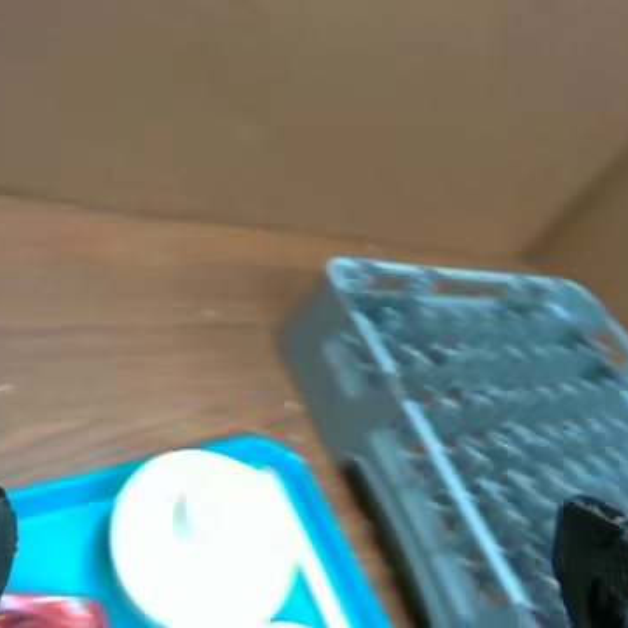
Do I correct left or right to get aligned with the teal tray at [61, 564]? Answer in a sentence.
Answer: To reach the teal tray at [61, 564], the hand has to go left.
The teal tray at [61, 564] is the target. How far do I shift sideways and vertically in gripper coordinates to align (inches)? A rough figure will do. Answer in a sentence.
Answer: The sideways and vertical offset from the gripper's axis to the teal tray at [61, 564] is 6in to the left and 9in down.
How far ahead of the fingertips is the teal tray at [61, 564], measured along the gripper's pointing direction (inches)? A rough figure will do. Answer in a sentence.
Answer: The approach depth from the fingertips to the teal tray at [61, 564] is about 7in.
